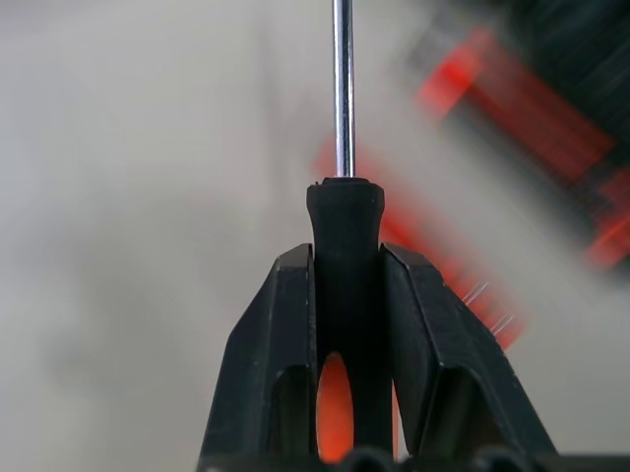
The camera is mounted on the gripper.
Q1. Tell me the depth offset from pixel 91,205 to pixel 527,172. Measure in millimeters. No need to be exact. Reply in plain English.
A1. Close to 37 mm.

Q2. What's the depth of pixel 269,206 in this frame? Measure in millimeters. No need to be exact. Reply in plain English.
A2. Maybe 134 mm.

Q3. How far is pixel 60,386 located from pixel 87,272? Measure in millimeters. No need to be exact. Reply in plain English.
A3. ~33 mm

Q4. Camera distance of pixel 60,386? Measure in millimeters. No need to be exact. Reply in plain English.
A4. It's roughly 107 mm from the lens.

Q5. Work out how far pixel 225,214 is from the camera's viewpoint. Measure in millimeters. No need to be exact. Reply in plain English.
A5. Its depth is about 130 mm.

Q6. Judging from the image, how far is pixel 52,275 from pixel 91,205? Measure in millimeters. No need to be exact. Reply in plain English.
A6. About 24 mm apart.

Q7. Estimate the distance from the camera to pixel 87,272. Measure in millimeters. No need to be exact. Reply in plain English.
A7. Roughly 117 mm from the viewpoint.

